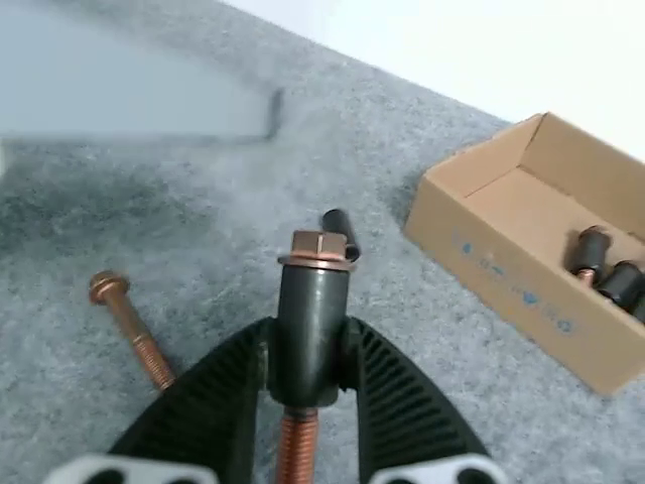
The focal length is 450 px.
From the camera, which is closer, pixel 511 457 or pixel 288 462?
pixel 288 462

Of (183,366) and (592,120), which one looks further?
(592,120)

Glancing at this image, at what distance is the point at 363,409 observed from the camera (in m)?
0.094

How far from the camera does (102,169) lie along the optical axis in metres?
0.316

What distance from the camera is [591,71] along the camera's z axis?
385mm

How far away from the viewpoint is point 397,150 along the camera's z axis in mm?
380

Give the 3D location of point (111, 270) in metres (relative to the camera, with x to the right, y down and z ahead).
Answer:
(-0.126, 0.016, 0.258)

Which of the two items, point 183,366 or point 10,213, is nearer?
point 183,366

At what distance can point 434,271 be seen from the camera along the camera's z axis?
28.8 cm

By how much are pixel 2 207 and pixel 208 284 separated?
14.2 cm

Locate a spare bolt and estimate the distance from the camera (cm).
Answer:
(129, 327), 22.6 cm

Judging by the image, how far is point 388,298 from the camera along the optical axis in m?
0.268

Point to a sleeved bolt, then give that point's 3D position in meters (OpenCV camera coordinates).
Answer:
(313,287), at (-0.006, 0.012, 0.121)

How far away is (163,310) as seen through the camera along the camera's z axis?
24.4cm

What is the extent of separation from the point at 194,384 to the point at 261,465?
0.118 meters

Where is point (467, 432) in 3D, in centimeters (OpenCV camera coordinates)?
(2.5, 3.6, 8.6)

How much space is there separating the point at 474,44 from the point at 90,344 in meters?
0.395

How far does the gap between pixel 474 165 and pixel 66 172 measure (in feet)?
0.922

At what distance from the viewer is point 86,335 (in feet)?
0.749
